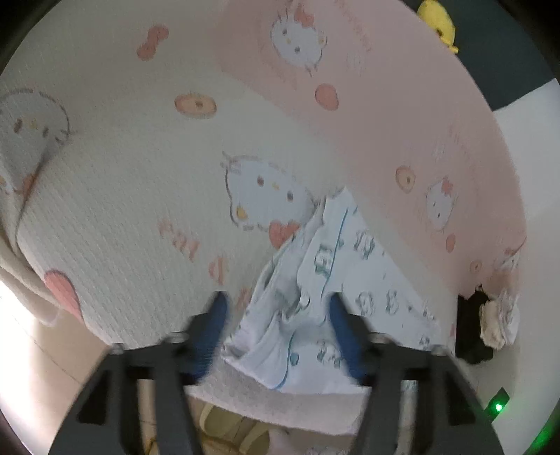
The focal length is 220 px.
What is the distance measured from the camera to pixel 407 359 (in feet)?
0.20

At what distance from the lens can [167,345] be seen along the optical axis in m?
0.07

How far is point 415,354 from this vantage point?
62 millimetres

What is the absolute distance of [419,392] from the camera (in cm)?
5.2

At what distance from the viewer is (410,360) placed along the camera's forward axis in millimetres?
59

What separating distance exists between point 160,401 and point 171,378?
0.01m

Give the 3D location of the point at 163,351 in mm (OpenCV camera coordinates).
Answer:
(-42, 43, 63)

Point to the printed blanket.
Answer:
(140, 210)

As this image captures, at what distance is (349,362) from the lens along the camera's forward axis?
0.245 feet

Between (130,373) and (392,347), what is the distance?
0.10 m

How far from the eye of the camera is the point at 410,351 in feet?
0.21

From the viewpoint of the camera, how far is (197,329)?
77 mm

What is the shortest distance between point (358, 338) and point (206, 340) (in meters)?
0.06

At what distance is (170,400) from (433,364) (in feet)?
0.30

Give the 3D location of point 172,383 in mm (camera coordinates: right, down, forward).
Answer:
(-33, 47, 50)
